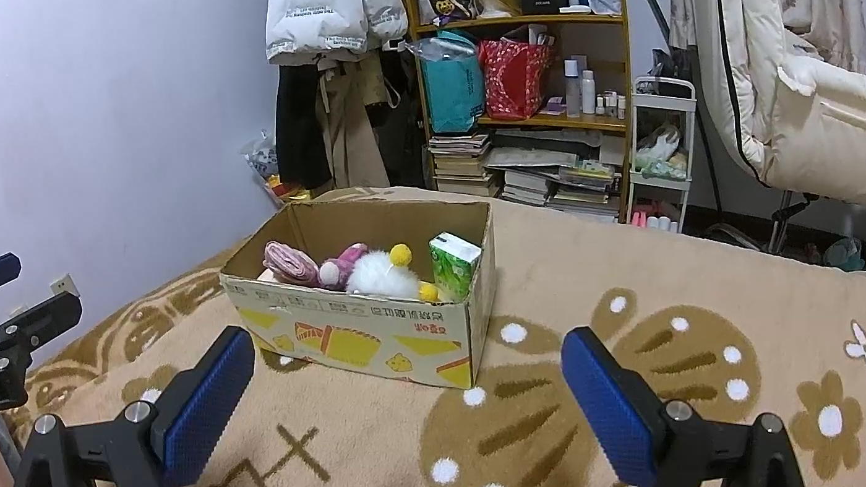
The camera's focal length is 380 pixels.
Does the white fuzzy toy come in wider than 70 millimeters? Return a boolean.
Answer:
false
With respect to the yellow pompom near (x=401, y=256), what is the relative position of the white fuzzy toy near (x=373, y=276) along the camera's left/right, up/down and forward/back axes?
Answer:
left 21 millimeters; down 15 millimeters; forward 3 millimeters
